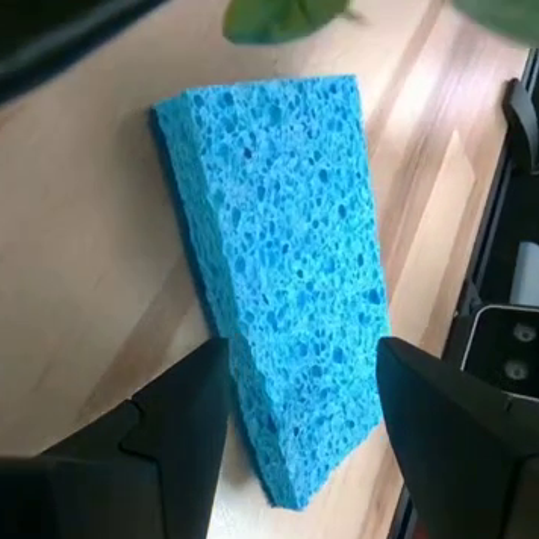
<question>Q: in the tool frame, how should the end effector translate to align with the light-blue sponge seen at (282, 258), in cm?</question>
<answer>1 cm to the left, 2 cm up.</answer>
